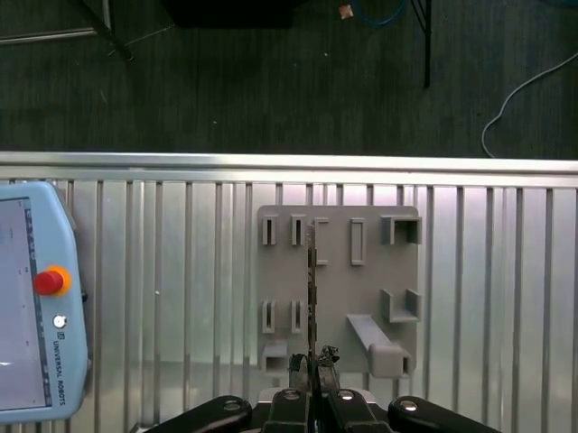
Input: What distance is pixel (x=537, y=63) from the camera at? Answer in feet.
Output: 4.2ft
Input: What distance is the grey fixture at (x=360, y=289) from the camera at? Answer in feet.
Output: 1.5ft
Input: What distance is the teach pendant at (x=37, y=299) from the camera at? Answer in feet.
Output: 1.4ft
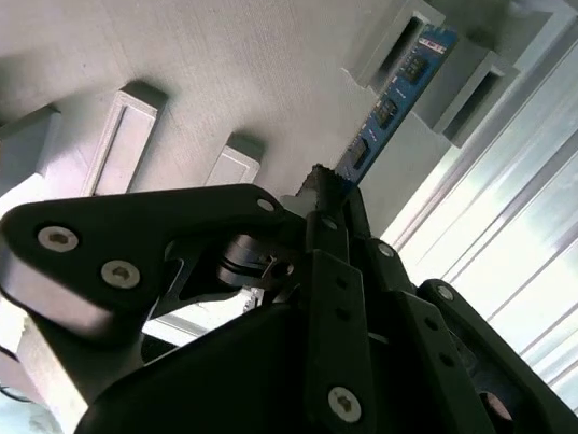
Input: What distance is pixel (x=327, y=424) from the camera at? Answer in feet.
Output: 0.2ft
Input: What distance is the narrow slotted post at (x=394, y=32) from the camera at? Answer in feet.
Output: 0.5ft
Input: What distance is the fixture at (x=561, y=221) from the camera at? Answer in feet.
Output: 0.7ft
